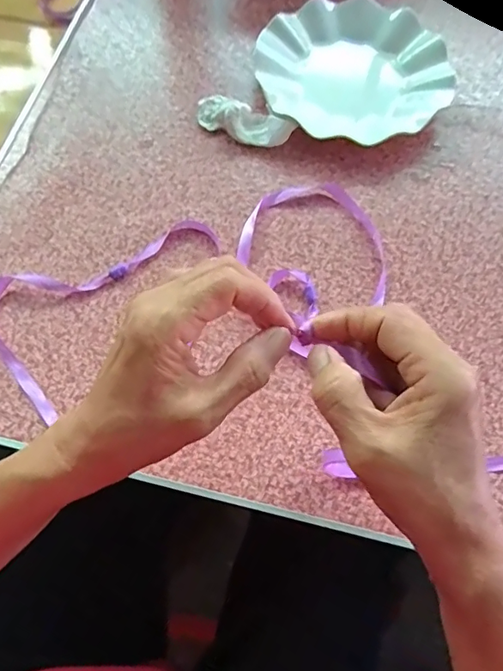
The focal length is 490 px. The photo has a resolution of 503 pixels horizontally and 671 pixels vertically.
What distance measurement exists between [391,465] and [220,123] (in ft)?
1.191

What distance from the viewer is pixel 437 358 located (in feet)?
0.721

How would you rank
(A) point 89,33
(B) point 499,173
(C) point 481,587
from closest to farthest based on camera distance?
1. (C) point 481,587
2. (B) point 499,173
3. (A) point 89,33

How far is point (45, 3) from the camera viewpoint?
0.561 m

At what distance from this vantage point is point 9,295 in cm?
39.9

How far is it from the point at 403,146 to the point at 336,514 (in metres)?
0.335

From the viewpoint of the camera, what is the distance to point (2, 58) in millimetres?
554

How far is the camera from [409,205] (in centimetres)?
43.8

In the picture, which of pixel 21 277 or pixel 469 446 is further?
pixel 21 277

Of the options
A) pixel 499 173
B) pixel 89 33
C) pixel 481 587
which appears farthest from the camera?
pixel 89 33

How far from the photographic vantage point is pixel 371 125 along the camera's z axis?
457mm

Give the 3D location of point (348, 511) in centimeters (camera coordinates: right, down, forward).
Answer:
(6.8, 12.2, 33.5)

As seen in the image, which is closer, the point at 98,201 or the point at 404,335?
the point at 404,335

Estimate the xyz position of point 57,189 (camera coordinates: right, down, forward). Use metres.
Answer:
(-0.172, -0.129, 0.438)

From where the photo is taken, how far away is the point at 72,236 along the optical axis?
422 millimetres

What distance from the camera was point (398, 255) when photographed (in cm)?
41.7

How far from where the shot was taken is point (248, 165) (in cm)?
45.2

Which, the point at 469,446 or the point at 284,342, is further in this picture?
the point at 284,342

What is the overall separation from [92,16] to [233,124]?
0.218 metres

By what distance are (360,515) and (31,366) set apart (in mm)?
269

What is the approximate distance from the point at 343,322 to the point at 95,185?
0.980 feet

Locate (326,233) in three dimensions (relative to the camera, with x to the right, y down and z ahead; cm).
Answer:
(6.5, -8.8, 42.5)

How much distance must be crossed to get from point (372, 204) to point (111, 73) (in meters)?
0.289
